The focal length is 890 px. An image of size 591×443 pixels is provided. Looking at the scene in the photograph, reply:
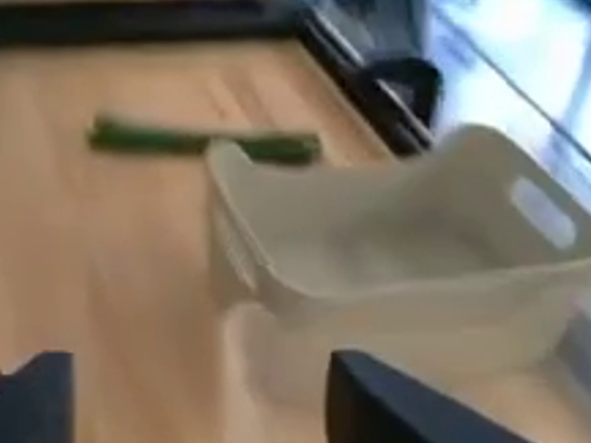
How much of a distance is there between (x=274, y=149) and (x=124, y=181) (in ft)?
0.383

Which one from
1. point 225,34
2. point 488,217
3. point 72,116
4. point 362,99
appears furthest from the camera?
point 225,34

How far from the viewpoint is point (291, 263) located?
0.557 meters

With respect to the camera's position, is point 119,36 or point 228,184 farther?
point 119,36

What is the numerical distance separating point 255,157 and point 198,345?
20.1cm

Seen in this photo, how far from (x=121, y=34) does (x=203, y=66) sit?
81 mm

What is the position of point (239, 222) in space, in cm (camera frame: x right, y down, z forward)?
(-3.0, 0.1, 45.8)

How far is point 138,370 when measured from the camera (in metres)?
0.469

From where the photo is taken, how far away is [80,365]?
1.516 ft

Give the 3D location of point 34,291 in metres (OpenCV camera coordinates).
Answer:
(-0.153, 0.041, 0.501)

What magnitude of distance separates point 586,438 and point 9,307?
315 mm

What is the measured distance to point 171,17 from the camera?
805 mm

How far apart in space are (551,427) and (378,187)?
0.172 metres

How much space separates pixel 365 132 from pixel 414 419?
0.634m

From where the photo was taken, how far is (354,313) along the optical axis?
1.391ft

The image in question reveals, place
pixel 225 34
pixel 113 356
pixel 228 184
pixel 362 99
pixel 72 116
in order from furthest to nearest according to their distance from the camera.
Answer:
pixel 225 34, pixel 362 99, pixel 72 116, pixel 228 184, pixel 113 356

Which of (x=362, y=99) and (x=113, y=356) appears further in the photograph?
(x=362, y=99)

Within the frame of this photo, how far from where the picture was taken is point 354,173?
0.558m

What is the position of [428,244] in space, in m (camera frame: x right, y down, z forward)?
(0.082, 0.015, 0.593)

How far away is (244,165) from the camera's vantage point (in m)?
0.518

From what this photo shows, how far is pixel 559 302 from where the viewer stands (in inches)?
19.06

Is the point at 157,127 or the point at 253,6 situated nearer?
the point at 157,127

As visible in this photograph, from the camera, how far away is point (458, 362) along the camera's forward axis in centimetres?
48.5
